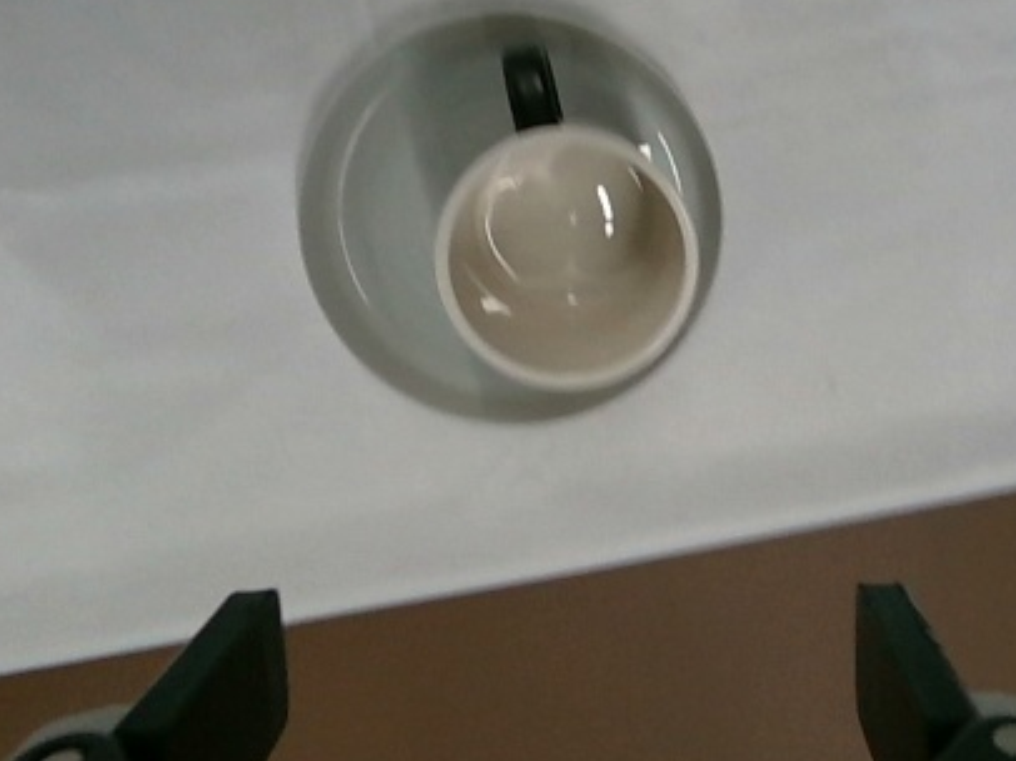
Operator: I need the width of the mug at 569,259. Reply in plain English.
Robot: The physical width of the mug at 569,259 comes out to 103 millimeters.
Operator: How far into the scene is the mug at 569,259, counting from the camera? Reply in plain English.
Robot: Relative to the camera, the mug at 569,259 sits at a depth of 438 millimeters.
